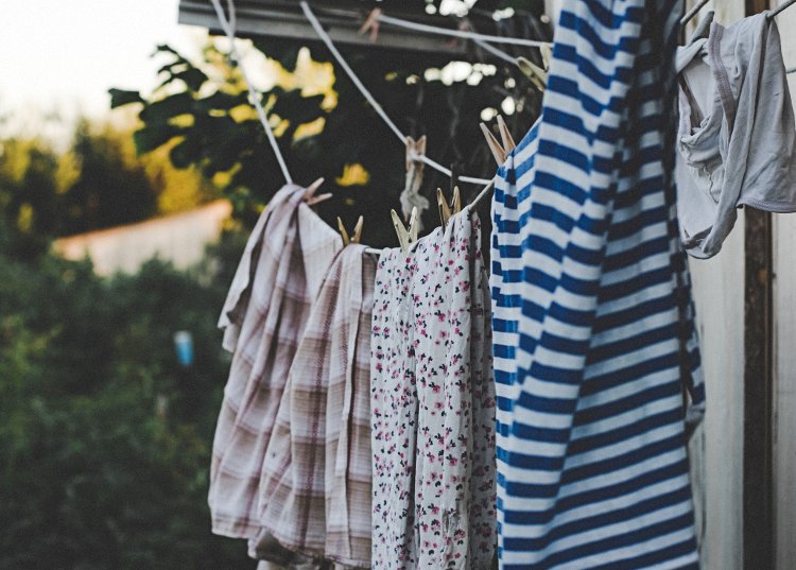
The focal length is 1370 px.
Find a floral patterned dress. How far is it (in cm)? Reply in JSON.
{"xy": [432, 406], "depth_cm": 185.9}
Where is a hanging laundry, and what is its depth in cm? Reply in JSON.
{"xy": [262, 347], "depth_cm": 230.9}
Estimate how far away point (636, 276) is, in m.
1.519
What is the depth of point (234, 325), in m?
2.412
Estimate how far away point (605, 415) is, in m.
1.518
